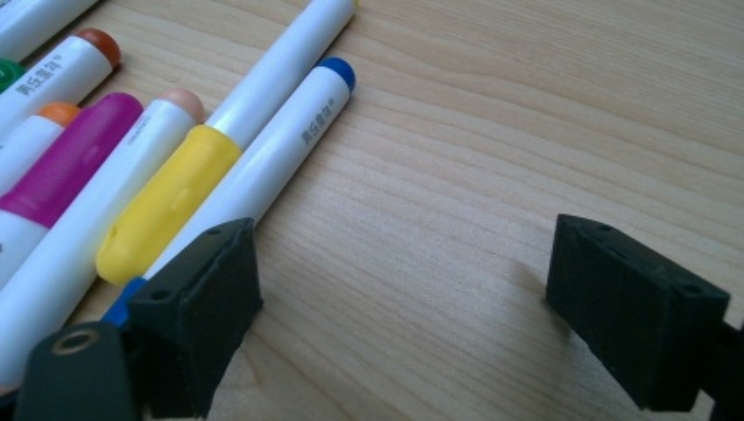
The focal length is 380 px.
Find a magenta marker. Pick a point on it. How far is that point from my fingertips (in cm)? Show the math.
Where the fingertips would meet: at (401, 239), depth ≈ 11.2 cm
Magenta marker: at (34, 204), depth ≈ 9.9 cm
Ahead = object depth − fingertip depth = 9.9 − 11.2 = -1.3 cm
Right of the fingertips ≈ -9.7 cm
Down from the fingertips ≈ -1.0 cm
Straight-line distance = √(ahead² + right² + down²) = √((-1.3)² + (-9.7)² + (-1.0)²) = 9.8 cm
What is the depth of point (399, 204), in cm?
11.6
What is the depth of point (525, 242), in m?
0.110
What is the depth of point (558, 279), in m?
0.086
